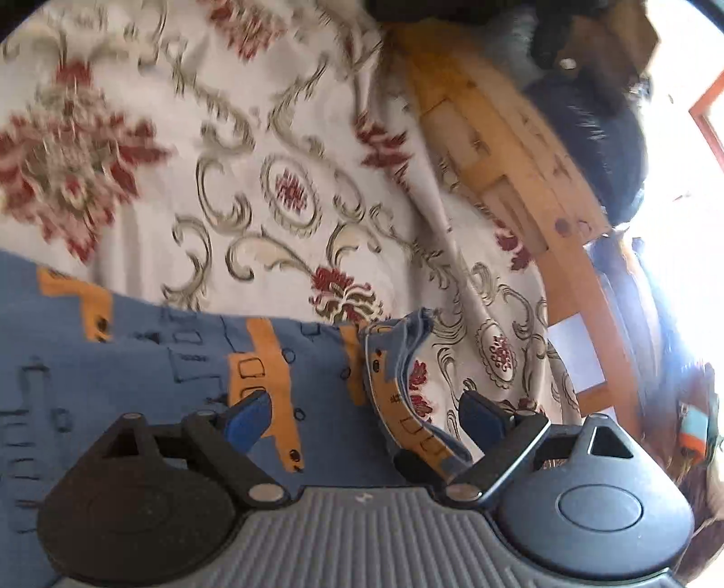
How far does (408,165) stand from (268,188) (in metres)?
0.167

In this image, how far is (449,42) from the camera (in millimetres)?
474

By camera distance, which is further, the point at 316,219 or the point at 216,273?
the point at 316,219

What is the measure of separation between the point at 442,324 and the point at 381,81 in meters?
0.389

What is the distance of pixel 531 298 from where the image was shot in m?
0.390

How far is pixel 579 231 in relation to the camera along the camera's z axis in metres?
0.471

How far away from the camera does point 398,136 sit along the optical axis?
0.376 metres

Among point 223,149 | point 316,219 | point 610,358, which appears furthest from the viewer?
point 610,358

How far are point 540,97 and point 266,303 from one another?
1.796 ft

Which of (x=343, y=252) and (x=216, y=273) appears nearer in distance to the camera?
(x=216, y=273)

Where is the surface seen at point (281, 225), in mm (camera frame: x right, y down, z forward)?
(-70, -75, 271)

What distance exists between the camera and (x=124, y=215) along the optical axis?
6.45 inches

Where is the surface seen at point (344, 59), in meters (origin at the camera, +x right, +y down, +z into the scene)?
(-0.028, -0.346, 0.359)

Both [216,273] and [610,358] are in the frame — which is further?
[610,358]

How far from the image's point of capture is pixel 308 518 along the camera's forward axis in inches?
2.05

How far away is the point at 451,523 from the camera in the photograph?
0.051 meters

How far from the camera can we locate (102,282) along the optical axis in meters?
0.144

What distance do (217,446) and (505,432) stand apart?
0.275ft

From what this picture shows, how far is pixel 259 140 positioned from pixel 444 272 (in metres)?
0.246

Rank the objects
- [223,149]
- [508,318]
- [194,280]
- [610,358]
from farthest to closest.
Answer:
[610,358], [508,318], [223,149], [194,280]

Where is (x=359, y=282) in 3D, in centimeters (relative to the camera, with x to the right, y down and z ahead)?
(-0.4, -2.8, 29.6)

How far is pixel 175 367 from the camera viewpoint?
0.154 metres

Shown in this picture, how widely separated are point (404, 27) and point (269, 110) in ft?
1.493
